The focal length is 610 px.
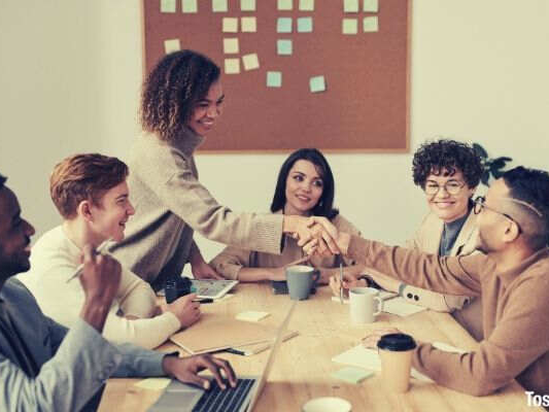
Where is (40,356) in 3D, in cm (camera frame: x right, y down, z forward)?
(-52, 34, 137)

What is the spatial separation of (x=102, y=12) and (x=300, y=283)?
2.19 metres

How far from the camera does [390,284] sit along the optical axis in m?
2.17

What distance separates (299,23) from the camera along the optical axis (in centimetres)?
343

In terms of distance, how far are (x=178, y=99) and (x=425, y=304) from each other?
1100mm

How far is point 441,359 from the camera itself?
1.36m

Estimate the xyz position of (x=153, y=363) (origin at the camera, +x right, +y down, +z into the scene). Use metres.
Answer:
(-0.28, 0.37, 1.45)

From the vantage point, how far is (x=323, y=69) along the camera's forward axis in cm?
347

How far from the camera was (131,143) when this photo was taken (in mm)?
3550

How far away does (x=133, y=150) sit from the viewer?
7.14 feet

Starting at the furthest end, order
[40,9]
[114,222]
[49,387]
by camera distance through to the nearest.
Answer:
[40,9], [114,222], [49,387]

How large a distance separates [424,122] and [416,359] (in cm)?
234

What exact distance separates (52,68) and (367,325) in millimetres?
2528

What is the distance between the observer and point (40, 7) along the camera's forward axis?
11.2 ft

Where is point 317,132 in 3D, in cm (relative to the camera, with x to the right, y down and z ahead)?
(25, -42, 351)

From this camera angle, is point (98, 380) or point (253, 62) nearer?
point (98, 380)

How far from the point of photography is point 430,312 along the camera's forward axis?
1947 millimetres

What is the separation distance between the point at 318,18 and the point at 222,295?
76.1 inches

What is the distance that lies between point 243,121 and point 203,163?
0.34m

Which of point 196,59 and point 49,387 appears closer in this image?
point 49,387

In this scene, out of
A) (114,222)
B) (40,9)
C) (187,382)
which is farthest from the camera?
(40,9)

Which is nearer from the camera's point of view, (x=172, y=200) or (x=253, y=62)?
(x=172, y=200)

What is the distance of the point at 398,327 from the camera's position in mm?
1809
